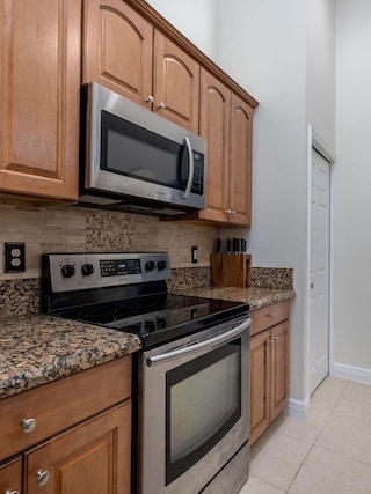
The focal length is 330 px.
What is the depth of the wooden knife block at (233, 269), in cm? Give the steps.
Edge pixels: (210, 269), (252, 269)
Actual size ≈ 29.3 cm
Size in the image = 252 - 210 = 42 px
Depth = focal length · actual size / size in the image = 330 · 29.3 / 42 = 230.2 cm
